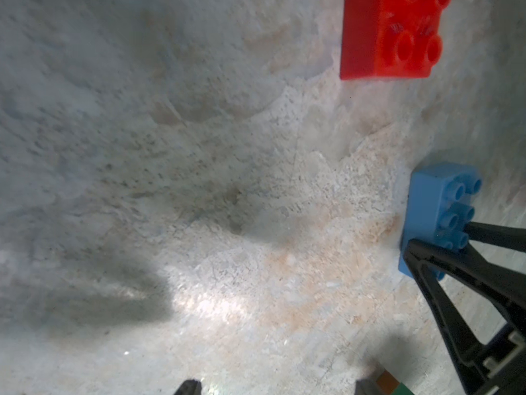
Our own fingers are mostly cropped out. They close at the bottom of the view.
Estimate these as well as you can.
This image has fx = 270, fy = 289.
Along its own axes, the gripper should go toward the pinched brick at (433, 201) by 86 mm to the right and 38 mm up.
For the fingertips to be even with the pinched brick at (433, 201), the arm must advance 77 mm.
